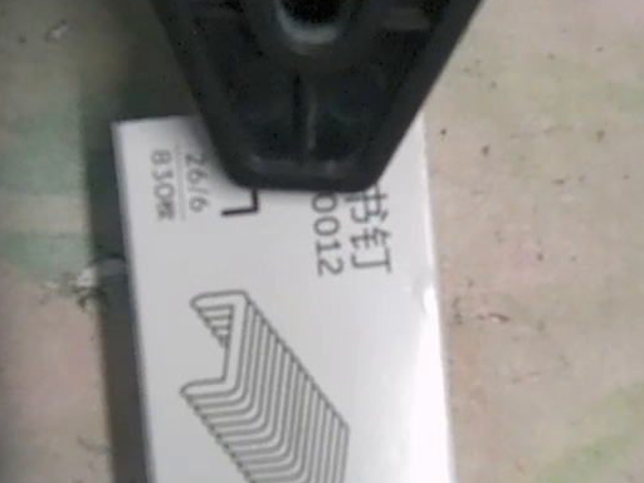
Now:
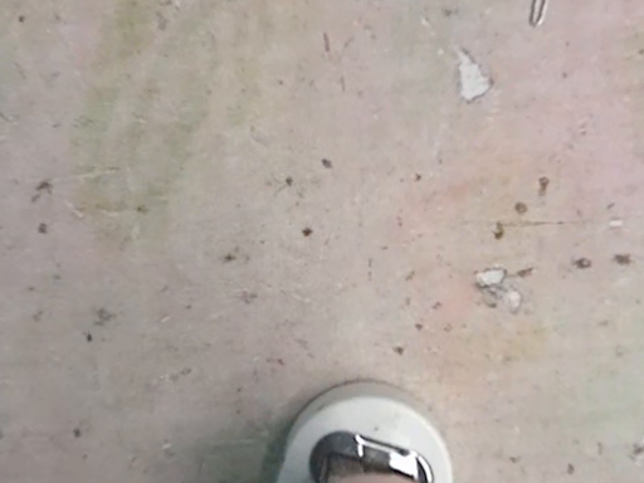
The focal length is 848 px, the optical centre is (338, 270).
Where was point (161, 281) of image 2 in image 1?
out of view
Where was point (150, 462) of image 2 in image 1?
out of view
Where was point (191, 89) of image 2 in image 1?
out of view
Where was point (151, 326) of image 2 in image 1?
out of view
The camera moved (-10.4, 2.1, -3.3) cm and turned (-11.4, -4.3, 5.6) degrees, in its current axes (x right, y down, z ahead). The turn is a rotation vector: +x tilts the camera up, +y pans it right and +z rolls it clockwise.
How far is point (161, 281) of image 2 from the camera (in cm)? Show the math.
Same point in image 1: out of view, so can't triangulate
Depth by eye ≈ 13.6 cm
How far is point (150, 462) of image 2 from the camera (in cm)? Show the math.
Same point in image 1: out of view, so can't triangulate
Depth by eye ≈ 14.1 cm
